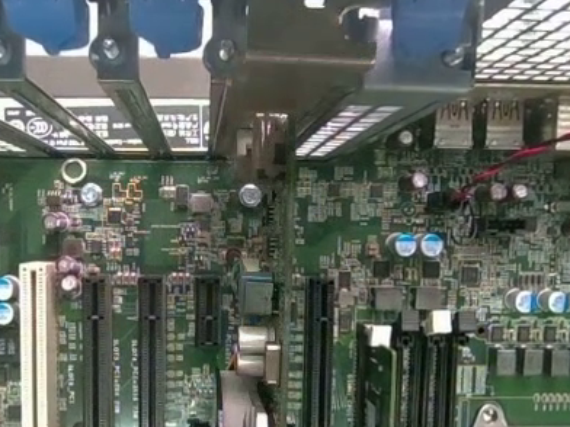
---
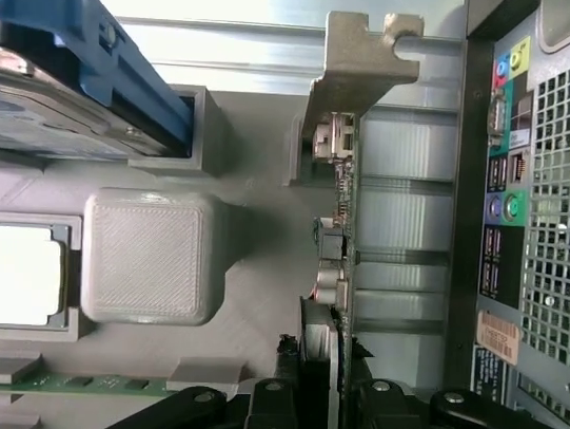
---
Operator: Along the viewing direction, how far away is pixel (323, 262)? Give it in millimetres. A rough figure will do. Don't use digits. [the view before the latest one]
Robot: Two hundred fifteen millimetres
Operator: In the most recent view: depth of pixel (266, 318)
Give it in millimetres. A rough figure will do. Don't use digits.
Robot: Two hundred twenty-seven millimetres
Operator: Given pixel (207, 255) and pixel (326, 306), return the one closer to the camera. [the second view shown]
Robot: Pixel (207, 255)
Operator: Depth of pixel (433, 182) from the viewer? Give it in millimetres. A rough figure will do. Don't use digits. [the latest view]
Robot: Two hundred thirty-two millimetres
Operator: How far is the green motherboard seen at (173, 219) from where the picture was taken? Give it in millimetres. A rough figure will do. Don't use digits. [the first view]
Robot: Two hundred eight millimetres
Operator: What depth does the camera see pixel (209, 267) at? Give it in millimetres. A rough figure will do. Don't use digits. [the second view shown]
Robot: Eighty-eight millimetres
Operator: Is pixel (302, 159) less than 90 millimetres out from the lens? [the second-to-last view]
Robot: No
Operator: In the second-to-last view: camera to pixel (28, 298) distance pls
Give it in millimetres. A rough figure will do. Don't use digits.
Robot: One hundred eighty-eight millimetres
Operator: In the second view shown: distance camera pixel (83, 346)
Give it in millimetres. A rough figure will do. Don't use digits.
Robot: Two hundred twenty-seven millimetres
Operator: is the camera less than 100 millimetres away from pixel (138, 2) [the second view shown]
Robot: No
